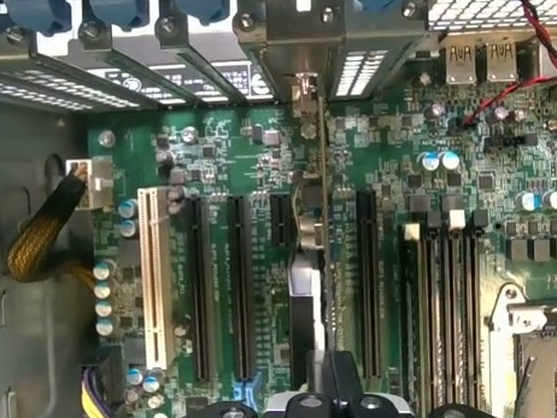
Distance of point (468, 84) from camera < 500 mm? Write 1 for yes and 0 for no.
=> 1
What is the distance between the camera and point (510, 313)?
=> Approx. 22.3 cm
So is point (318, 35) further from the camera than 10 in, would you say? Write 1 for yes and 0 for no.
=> 0
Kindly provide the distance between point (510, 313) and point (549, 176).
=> Approx. 6.8 cm
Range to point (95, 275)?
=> Approx. 23.4 cm
